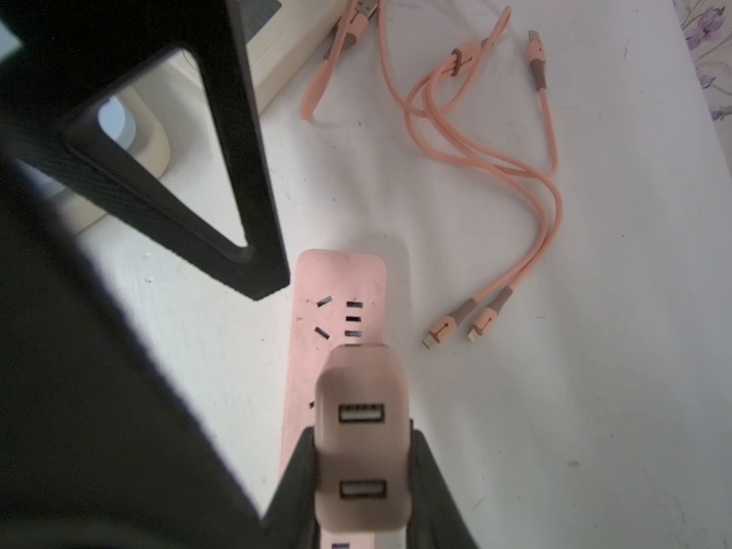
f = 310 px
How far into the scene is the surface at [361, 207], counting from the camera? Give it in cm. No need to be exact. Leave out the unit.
18
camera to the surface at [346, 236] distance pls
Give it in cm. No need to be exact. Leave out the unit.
18
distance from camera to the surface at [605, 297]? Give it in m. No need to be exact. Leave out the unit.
0.20
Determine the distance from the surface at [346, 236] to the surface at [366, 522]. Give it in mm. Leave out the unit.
133
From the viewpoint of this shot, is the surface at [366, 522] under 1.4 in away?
No
